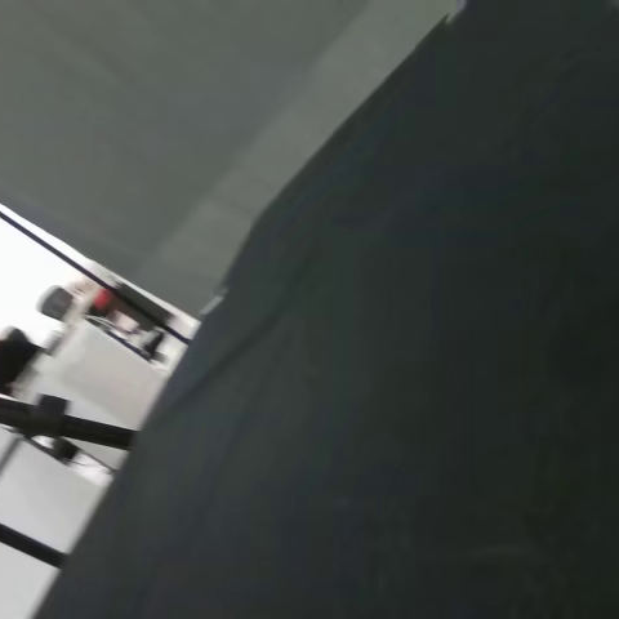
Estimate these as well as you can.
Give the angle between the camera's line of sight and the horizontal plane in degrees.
15

